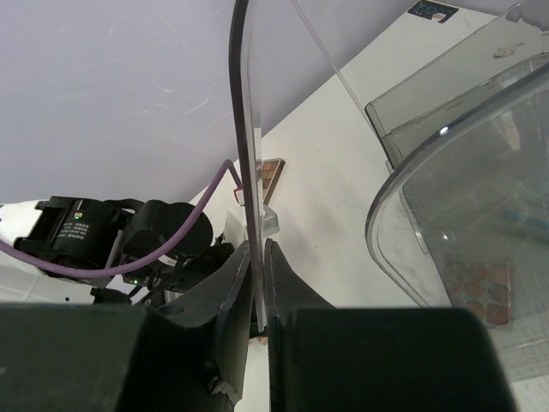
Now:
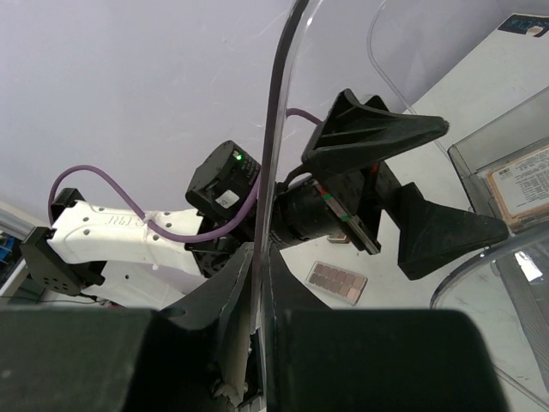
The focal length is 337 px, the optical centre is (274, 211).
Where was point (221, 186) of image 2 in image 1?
moved
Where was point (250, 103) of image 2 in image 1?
[157, 64]
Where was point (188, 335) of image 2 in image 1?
on the gripper
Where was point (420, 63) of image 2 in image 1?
[338, 38]
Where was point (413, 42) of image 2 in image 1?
[331, 15]
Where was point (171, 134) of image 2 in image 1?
[59, 93]
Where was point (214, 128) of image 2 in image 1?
[114, 89]
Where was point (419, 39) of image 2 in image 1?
[336, 13]
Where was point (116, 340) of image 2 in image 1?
on the gripper
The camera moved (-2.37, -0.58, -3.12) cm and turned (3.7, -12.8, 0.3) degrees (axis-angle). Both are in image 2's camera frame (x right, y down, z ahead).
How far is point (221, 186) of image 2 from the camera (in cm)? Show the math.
In image 1: it moved, so can't triangulate
Depth ≈ 28.6 cm
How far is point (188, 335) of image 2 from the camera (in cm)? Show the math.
In image 1: it moves with the camera, so can't triangulate
Depth ≈ 5.4 cm
